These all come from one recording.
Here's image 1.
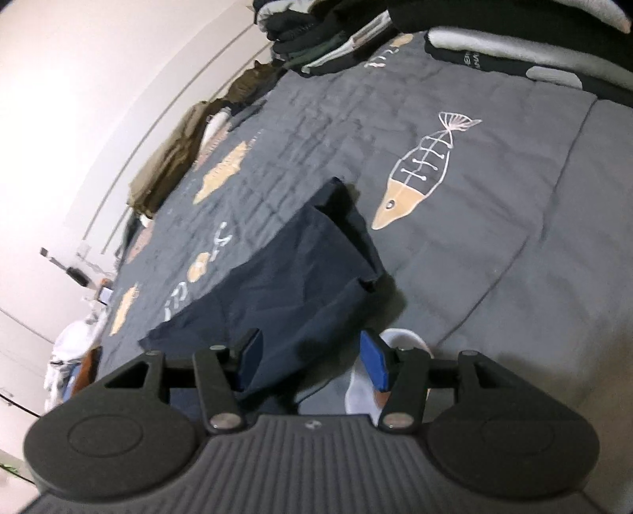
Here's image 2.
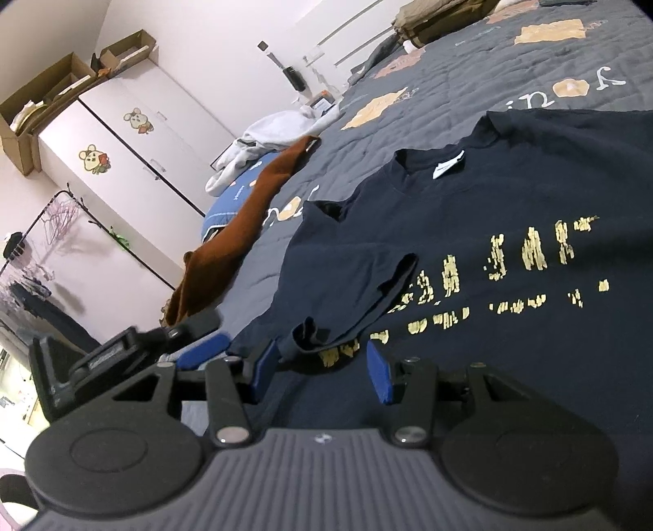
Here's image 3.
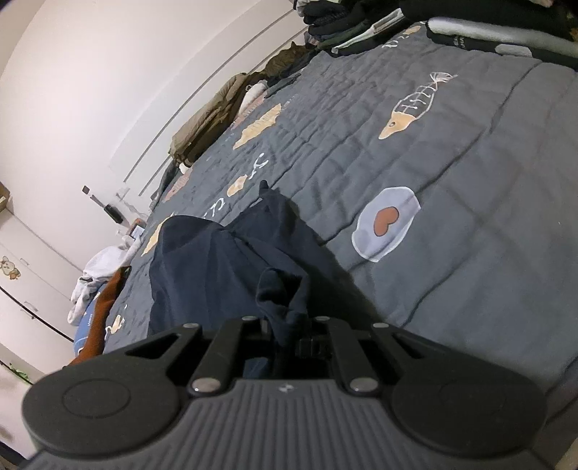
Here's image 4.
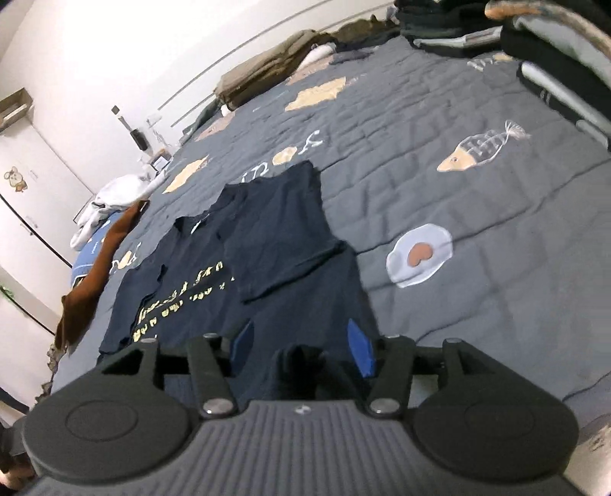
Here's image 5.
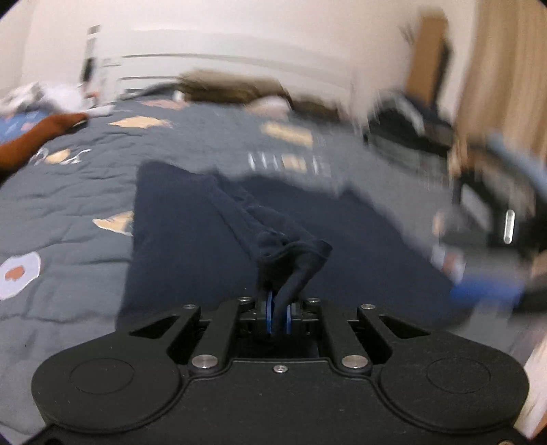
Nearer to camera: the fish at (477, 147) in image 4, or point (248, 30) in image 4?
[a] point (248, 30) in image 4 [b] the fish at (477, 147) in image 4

b

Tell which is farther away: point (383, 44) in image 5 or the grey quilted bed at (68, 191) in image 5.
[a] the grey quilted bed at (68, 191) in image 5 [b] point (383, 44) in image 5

b

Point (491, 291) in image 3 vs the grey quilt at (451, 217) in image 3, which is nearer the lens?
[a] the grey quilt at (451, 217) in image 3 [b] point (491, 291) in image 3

b

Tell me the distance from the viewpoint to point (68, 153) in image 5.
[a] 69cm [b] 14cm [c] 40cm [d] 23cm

c

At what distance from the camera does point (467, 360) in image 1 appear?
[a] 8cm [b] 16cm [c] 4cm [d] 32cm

a

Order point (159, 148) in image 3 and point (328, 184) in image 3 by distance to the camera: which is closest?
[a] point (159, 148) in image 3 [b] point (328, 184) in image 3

b

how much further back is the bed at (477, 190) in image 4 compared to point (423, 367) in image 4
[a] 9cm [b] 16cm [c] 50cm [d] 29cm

b

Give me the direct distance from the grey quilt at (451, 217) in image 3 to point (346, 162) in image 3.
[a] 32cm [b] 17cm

b

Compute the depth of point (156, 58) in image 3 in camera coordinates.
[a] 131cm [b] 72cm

a

